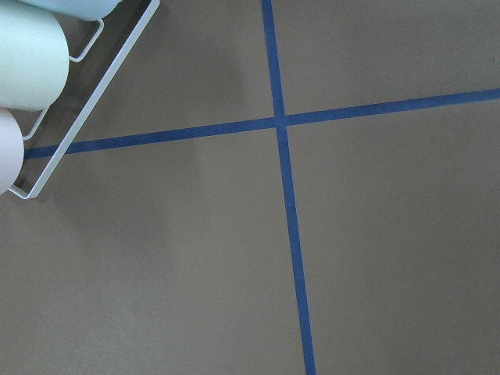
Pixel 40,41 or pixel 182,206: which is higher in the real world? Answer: pixel 40,41
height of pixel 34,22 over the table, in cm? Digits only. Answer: 11.1
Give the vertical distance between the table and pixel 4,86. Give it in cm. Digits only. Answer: 11.7
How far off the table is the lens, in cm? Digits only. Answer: 34.8
